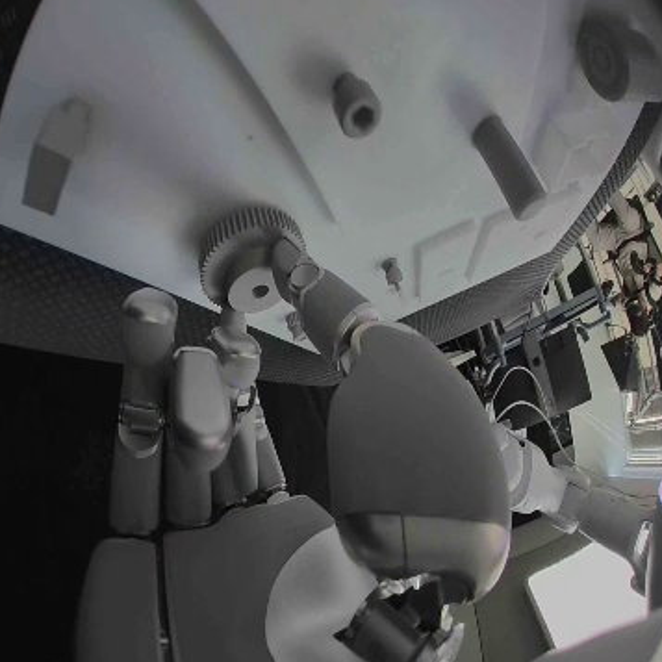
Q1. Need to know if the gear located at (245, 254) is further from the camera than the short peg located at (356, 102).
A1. Yes.

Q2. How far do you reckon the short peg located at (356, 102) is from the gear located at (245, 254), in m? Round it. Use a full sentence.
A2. The real-world distance between the short peg located at (356, 102) and the gear located at (245, 254) is approximately 0.08 meters.

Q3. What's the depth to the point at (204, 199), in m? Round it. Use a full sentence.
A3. Measured from the camera, the point at (204, 199) is 0.10 meters away.

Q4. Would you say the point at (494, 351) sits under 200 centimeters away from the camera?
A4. Yes.

